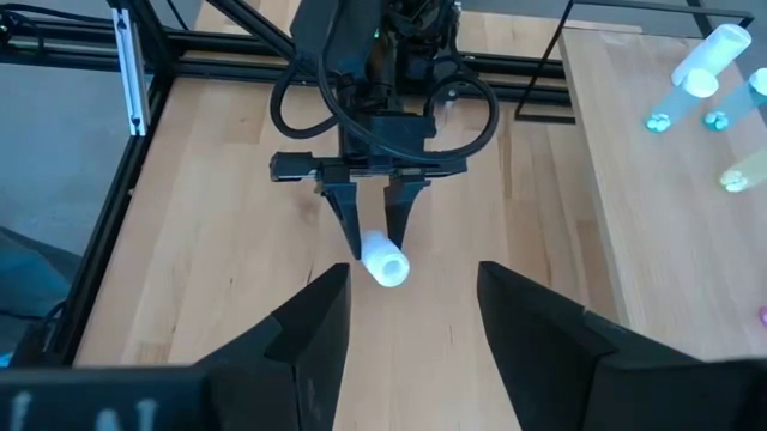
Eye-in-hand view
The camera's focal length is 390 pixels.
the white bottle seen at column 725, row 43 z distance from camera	0.359 m
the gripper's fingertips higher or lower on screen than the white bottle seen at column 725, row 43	lower
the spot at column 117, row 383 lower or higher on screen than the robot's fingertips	lower
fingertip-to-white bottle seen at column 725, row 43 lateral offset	right 0.315 m
